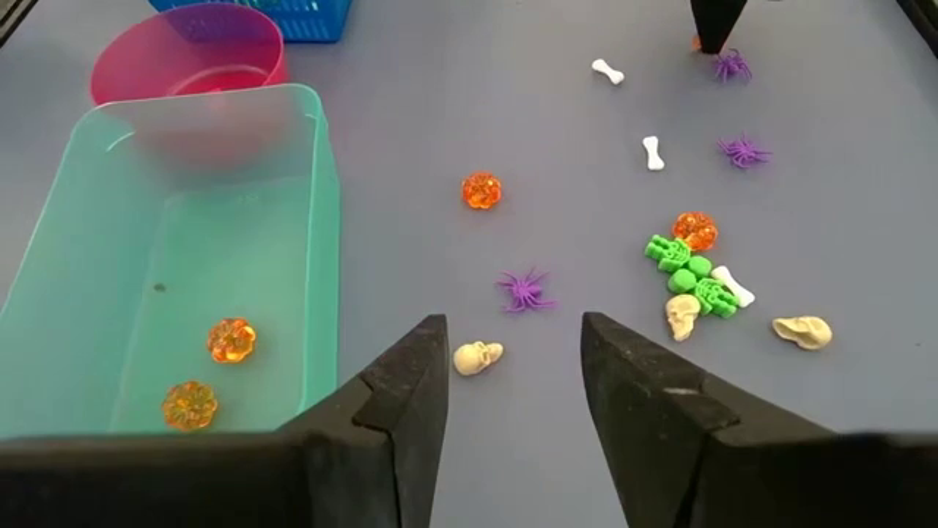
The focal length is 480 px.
The green skeleton @ (691, 275) from the orange pumpkin @ (481, 191), distance?
A) 0.127 metres B) 0.213 metres
-> A) 0.127 metres
Range to the green skeleton?
A) 0.383 metres B) 0.167 metres C) 0.253 metres
-> C) 0.253 metres
Please work out how wide the orange pumpkin is.
A) 0.037 metres B) 0.024 metres
-> B) 0.024 metres
Give me the range from the camera to the orange pumpkin.
A) 0.464 metres B) 0.290 metres
-> B) 0.290 metres
